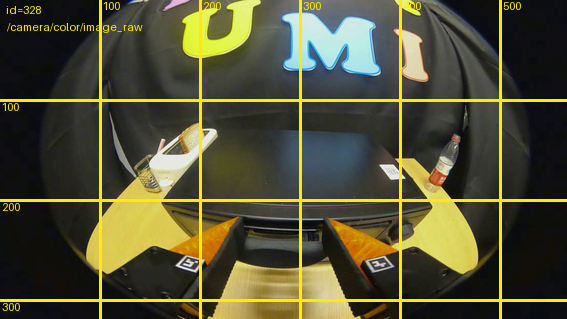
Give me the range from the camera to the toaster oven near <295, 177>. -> About 7.4 inches
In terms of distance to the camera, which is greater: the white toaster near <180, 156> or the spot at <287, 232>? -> The white toaster near <180, 156>
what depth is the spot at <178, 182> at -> About 6.6 inches
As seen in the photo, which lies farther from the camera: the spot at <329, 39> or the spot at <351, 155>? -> The spot at <329, 39>
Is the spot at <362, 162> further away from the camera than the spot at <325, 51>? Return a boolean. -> False
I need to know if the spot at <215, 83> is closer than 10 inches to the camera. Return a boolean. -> False
